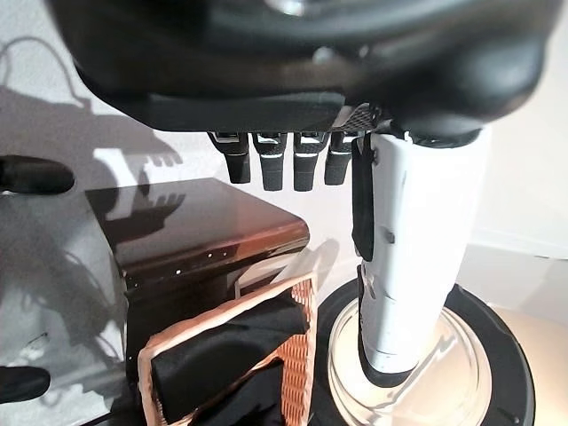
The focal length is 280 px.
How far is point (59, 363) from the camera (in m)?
0.541
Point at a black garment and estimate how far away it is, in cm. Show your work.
Position in the image: (192, 372)
Opposite edges: (158, 394), (299, 305)
Apparent size = sqrt((299 - 158)^2 + (394 - 305)^2) = 167 px
Physical size: about 19.9 cm
Depth = focal length * physical size / apparent size = 280 * 19.9 / 167 = 33.4 cm
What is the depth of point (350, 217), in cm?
106.8
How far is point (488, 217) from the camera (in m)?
1.581
